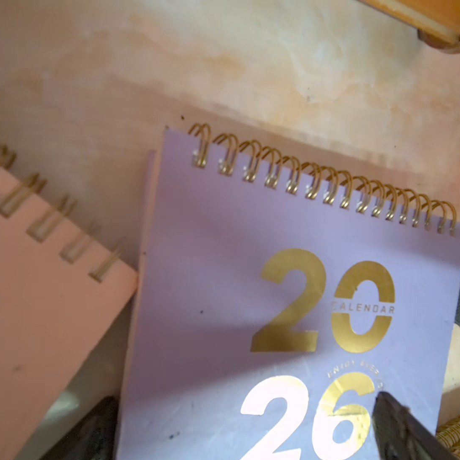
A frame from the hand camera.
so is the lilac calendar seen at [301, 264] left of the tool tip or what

no

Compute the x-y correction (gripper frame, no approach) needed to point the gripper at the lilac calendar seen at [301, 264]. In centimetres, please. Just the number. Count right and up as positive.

2.2, 3.5

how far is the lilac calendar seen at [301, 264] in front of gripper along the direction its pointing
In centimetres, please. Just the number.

2.9

